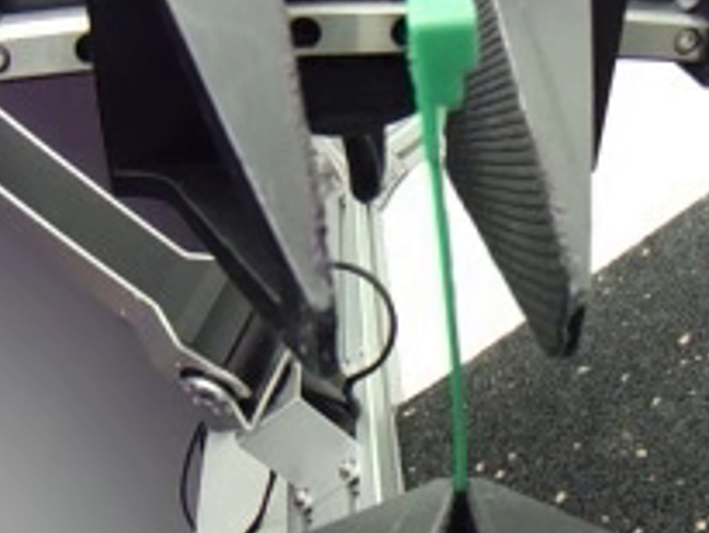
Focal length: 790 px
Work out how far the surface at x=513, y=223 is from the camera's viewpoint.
111 mm
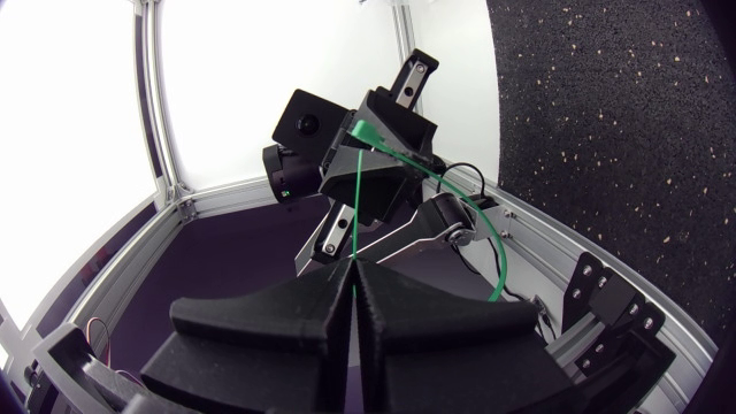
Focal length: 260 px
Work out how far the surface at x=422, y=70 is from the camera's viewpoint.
163 mm
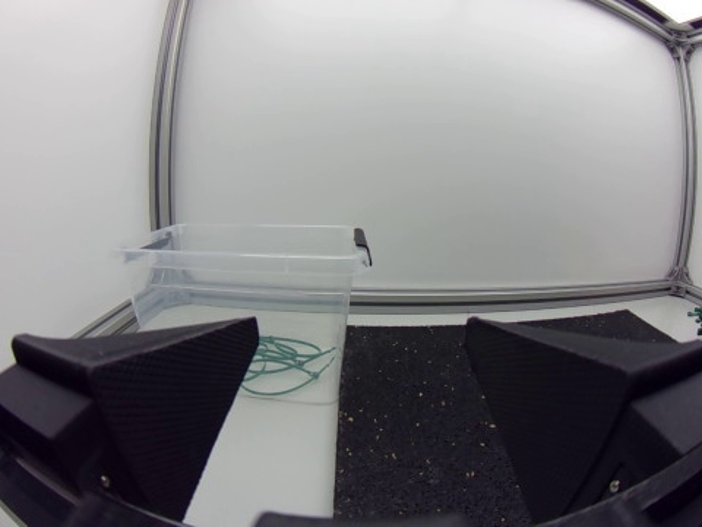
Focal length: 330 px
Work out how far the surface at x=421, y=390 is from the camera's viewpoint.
357 mm
